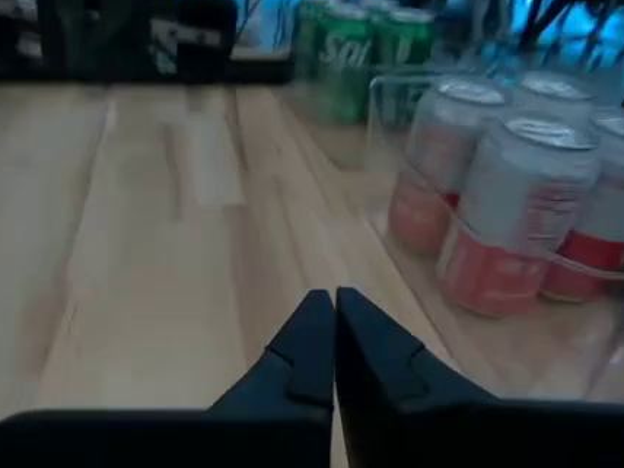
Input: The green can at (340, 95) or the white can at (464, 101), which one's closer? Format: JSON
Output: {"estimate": "white can"}
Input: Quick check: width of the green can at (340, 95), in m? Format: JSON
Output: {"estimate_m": 0.057}
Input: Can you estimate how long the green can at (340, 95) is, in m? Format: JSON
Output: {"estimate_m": 0.129}
